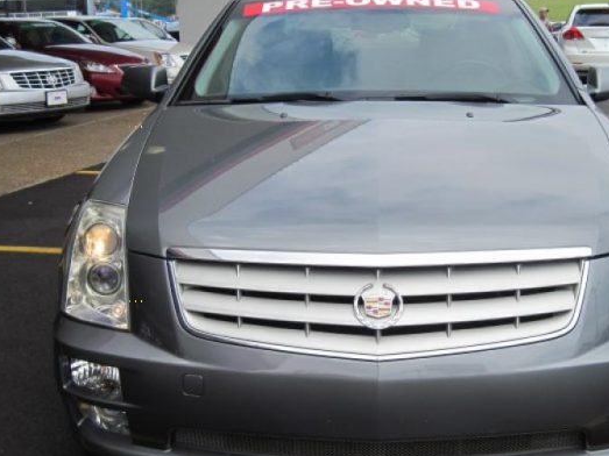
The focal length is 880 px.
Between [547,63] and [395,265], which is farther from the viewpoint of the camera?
[547,63]

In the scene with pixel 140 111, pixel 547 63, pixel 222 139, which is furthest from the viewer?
pixel 140 111

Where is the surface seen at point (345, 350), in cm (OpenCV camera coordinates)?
(10, 31, 224)

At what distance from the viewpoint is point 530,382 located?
2.19 metres

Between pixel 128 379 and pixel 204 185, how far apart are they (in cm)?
62

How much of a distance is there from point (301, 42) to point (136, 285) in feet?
5.85

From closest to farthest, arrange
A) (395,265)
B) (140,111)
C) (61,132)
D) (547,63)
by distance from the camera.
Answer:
(395,265), (547,63), (61,132), (140,111)

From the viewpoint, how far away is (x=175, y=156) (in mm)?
2907

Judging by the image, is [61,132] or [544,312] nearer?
[544,312]

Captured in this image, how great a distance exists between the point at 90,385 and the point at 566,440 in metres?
1.31

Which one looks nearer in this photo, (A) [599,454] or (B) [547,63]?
(A) [599,454]

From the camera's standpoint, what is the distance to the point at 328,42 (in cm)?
384

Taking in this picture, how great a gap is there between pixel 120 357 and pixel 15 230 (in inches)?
165

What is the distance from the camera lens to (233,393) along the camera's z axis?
2.27 metres

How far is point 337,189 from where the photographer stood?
2562 mm

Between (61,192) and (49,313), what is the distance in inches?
132

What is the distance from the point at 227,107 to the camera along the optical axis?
350 centimetres

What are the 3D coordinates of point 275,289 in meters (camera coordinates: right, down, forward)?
(-0.08, 0.16, 2.31)

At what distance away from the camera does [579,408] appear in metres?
2.23

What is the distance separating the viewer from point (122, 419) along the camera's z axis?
8.03ft

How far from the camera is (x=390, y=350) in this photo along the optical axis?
222cm

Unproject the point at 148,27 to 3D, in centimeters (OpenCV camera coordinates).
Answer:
(-316, -408, 1811)

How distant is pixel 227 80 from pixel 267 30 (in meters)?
0.38
